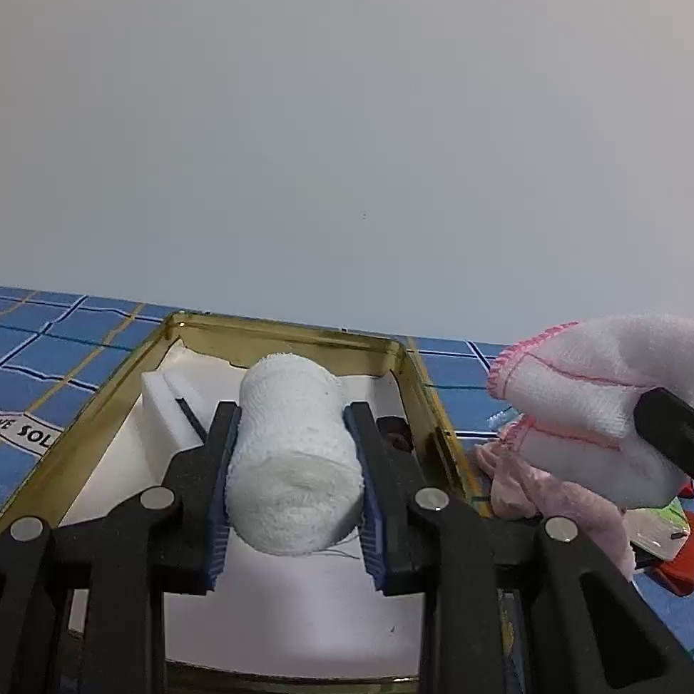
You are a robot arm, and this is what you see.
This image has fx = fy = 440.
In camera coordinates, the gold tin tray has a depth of 29.8 centimetres.
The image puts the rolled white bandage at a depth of 8.5 centimetres.
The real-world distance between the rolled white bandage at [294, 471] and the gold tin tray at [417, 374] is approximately 23.2 centimetres.
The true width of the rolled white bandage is 2.8 centimetres.
